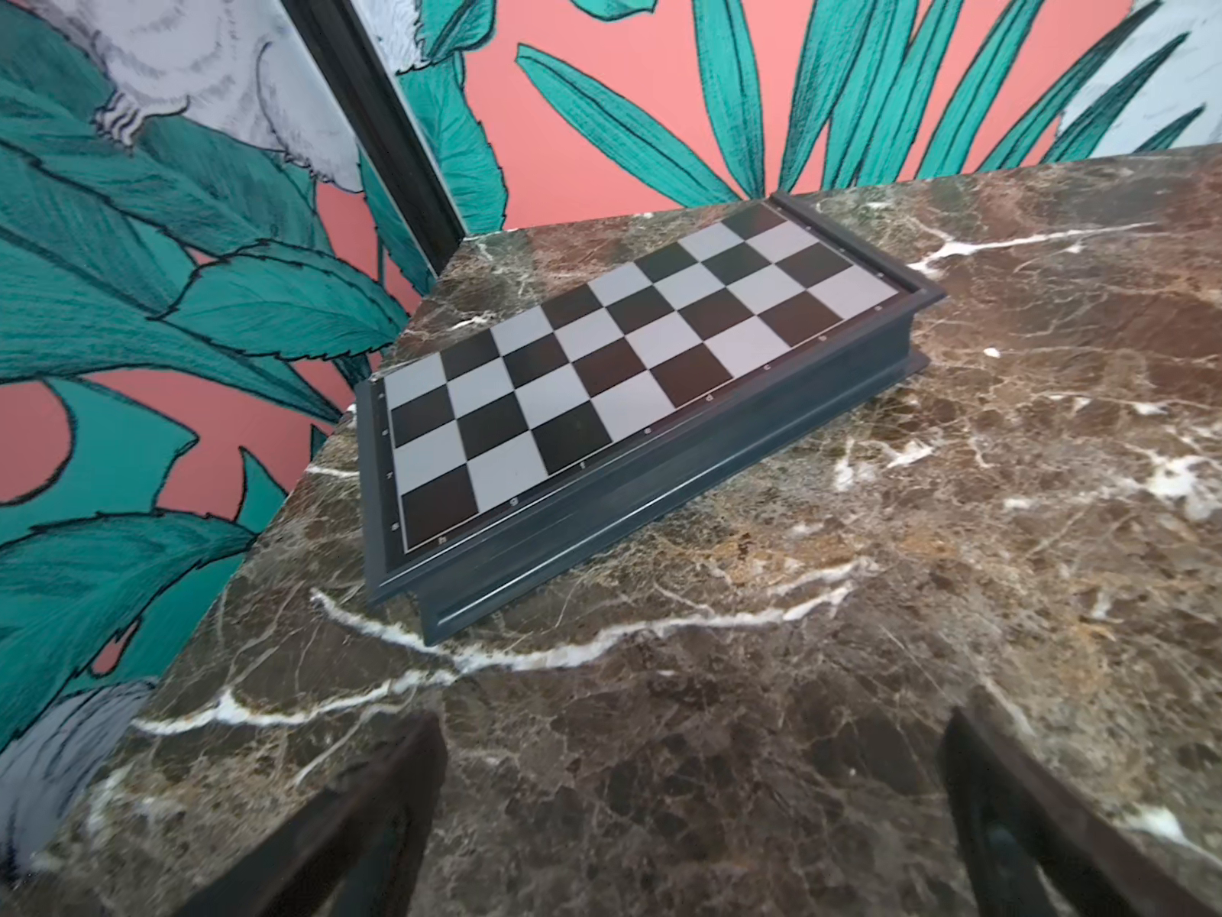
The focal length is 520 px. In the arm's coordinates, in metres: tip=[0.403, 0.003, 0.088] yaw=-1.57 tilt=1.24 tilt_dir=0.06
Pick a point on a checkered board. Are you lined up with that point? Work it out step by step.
Checkered board: pixel (567, 380)
Where the gripper would land if lowered vertically: (734, 824)
Gap right in the image ≈ -0.062 m
Gap up in the image ≈ 0.154 m
Image right, in the arm's axes = (cos(yaw), sin(yaw)) = (cos(-1.57), sin(-1.57)) = (0.001, -1.000)
Image up, in the arm's axes = (-sin(yaw), cos(yaw)) = (1.000, 0.001)
Move = gap right × image right + gap up × image up = -0.062 × (0.001, -1.000) + 0.154 × (1.000, 0.001) = (0.154, 0.062) m
Target = tip + move = (0.403, 0.003) + (0.154, 0.062) = (0.557, 0.065) m
Length of the move = √(0.154² + 0.062²) = 0.166 m
Lined up (within 0.02 m)? 0.166 ≥ 0.02, so no
